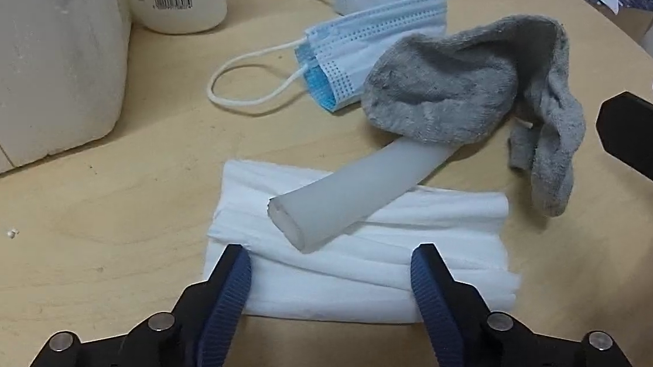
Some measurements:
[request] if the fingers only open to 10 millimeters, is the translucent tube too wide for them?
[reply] Yep
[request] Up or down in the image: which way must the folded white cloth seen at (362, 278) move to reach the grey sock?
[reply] Up
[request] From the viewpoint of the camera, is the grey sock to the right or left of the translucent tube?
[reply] Right
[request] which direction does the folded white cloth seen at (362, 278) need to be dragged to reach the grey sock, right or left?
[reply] Right
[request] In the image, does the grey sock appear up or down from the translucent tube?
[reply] Up
